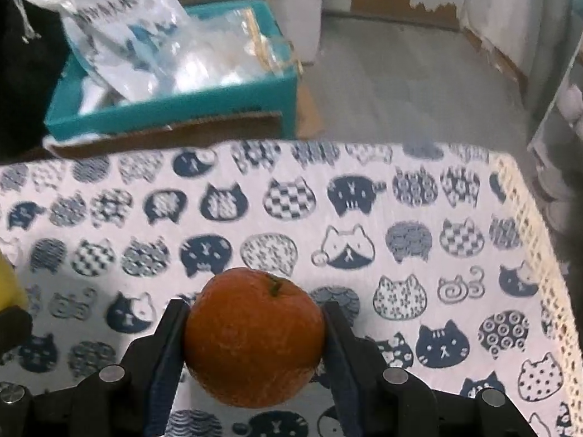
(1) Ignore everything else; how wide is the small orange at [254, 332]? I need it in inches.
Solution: Roughly 1.6 inches.
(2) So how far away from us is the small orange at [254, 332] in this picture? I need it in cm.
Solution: Maybe 9.0 centimeters.
